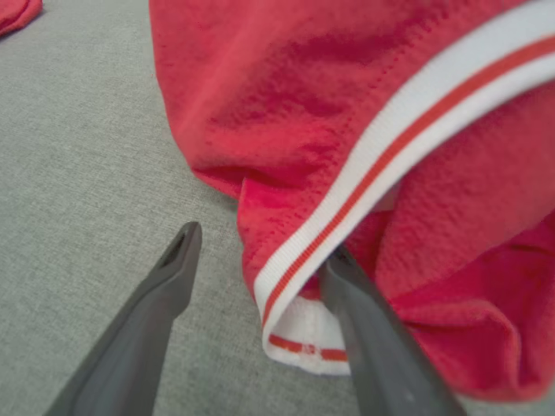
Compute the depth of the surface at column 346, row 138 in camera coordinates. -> From the lens, the surface at column 346, row 138 is about 0.083 m away.
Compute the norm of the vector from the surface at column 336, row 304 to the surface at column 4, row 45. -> The distance separating the surface at column 336, row 304 and the surface at column 4, row 45 is roughly 0.397 m.
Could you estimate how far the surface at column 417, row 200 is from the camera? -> The range from the camera to the surface at column 417, row 200 is 0.078 m.
